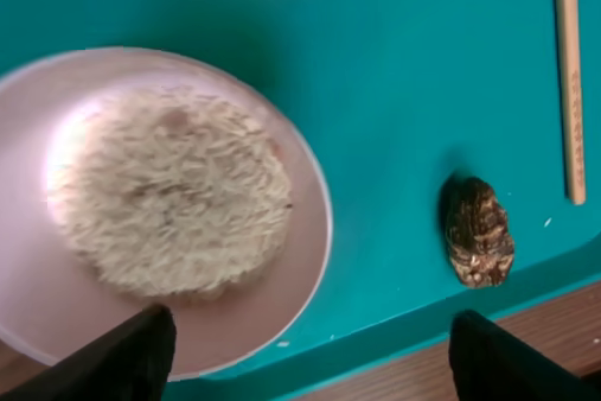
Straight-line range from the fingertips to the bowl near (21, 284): 0.11 m.
